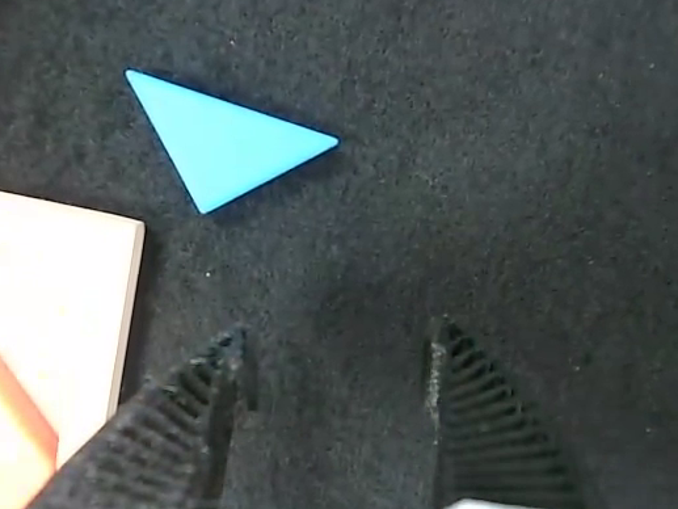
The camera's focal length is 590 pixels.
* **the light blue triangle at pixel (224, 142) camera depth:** 13 centimetres
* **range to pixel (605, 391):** 15 centimetres
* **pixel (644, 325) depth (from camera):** 15 centimetres
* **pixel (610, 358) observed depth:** 15 centimetres
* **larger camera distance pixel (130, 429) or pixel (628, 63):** pixel (628, 63)
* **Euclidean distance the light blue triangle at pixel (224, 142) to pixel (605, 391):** 11 centimetres
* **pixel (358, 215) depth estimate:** 14 centimetres
